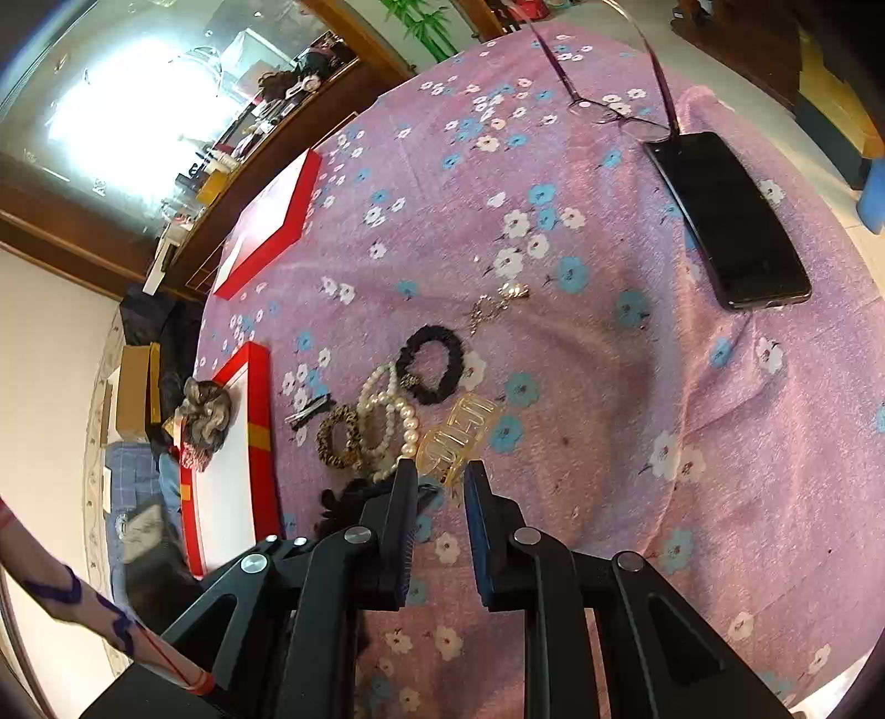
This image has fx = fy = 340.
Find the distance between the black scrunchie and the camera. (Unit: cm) approx. 25.4 centimetres
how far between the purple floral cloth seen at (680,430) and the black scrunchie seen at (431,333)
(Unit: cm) approx. 18.2 centimetres
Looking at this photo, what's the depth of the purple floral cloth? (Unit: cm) approx. 13.1 centimetres
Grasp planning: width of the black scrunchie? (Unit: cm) approx. 5.2 centimetres
